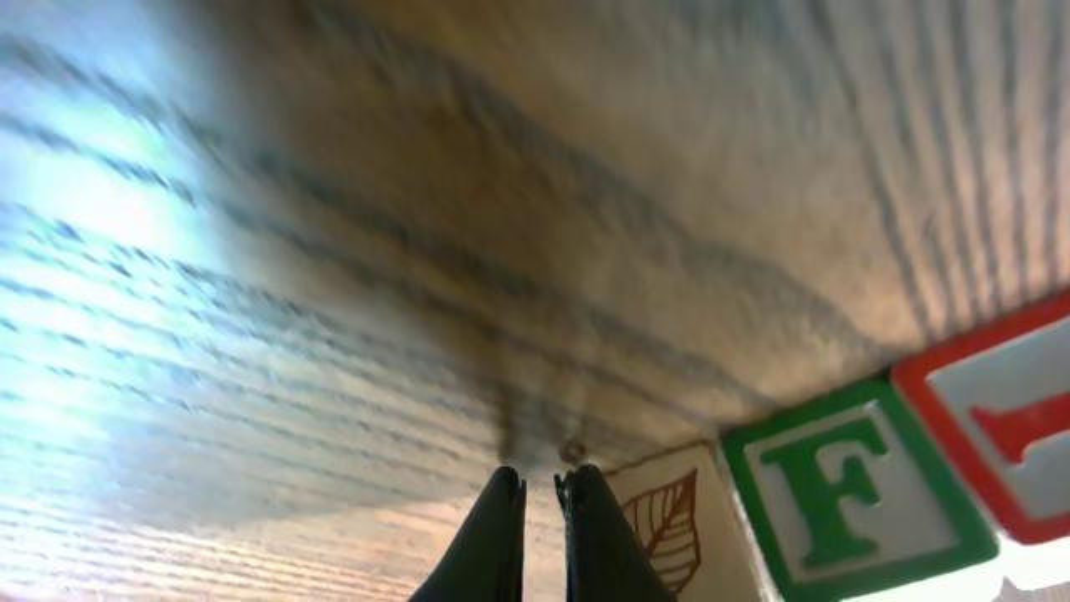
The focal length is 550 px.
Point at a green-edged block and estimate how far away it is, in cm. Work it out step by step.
Location: (866, 524)
Endpoints: (756, 536), (944, 462)
Apparent span = √((944 - 756)² + (536 - 462)²) = 202 px
Real span ≈ 2.9 cm
Distance = focal length × real span / apparent span = 550 × 2.9 / 202 = 7.9 cm
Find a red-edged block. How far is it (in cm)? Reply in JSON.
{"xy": [987, 385], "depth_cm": 7.9}
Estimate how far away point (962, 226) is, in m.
0.067
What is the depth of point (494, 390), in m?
0.078
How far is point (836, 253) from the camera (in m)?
0.067
